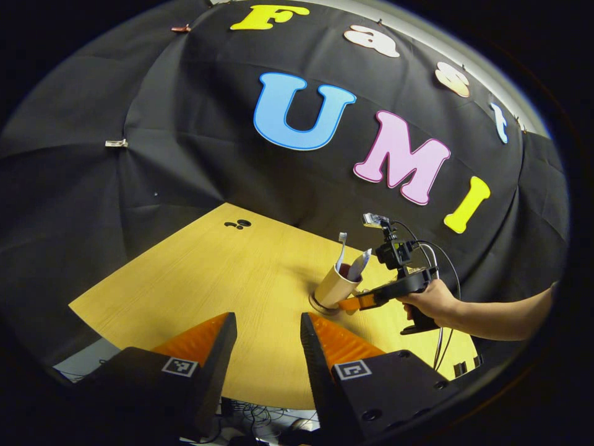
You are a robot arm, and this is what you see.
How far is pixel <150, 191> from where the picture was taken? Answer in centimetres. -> 61.0 cm.
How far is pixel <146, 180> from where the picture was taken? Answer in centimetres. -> 58.0 cm.
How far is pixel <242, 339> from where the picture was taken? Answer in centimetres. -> 27.8 cm.
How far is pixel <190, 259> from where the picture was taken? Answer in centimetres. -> 41.9 cm.
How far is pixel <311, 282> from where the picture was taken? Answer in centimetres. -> 51.5 cm.
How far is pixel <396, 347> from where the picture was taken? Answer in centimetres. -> 36.5 cm.
